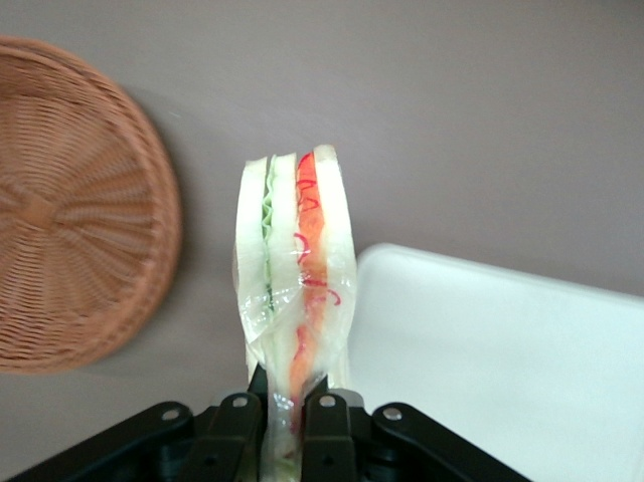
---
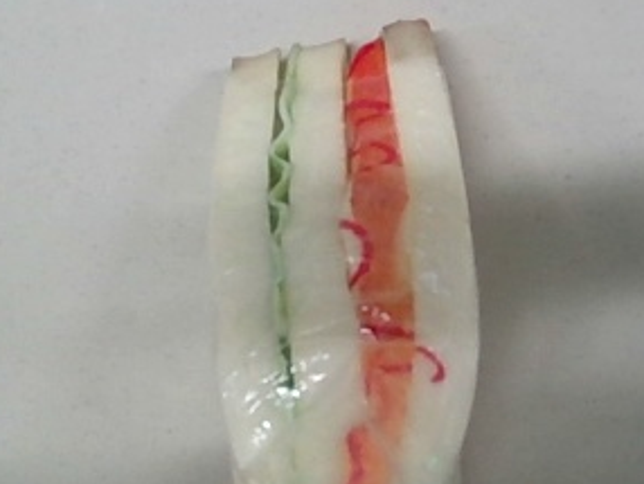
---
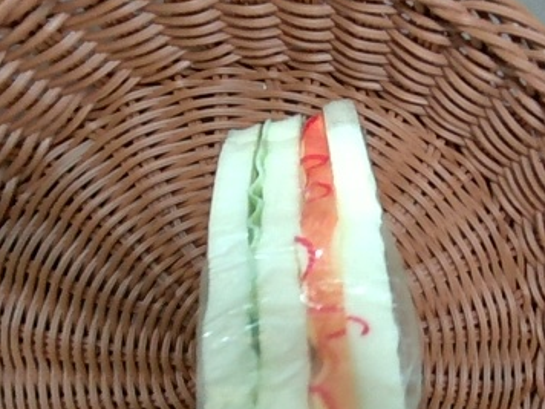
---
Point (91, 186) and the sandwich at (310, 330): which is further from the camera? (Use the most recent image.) I think point (91, 186).
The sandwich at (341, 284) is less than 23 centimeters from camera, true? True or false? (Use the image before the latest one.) True.
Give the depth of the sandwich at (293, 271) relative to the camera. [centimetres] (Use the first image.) I'd estimate 14.9 centimeters.
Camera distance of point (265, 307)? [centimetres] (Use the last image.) It's about 14.3 centimeters away.
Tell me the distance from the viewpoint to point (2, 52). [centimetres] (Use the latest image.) I'd say 20.5 centimeters.
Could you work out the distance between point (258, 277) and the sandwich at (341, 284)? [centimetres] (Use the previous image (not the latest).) Somewhere around 1.5 centimeters.
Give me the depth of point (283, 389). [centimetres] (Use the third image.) 13.1 centimeters, roughly.
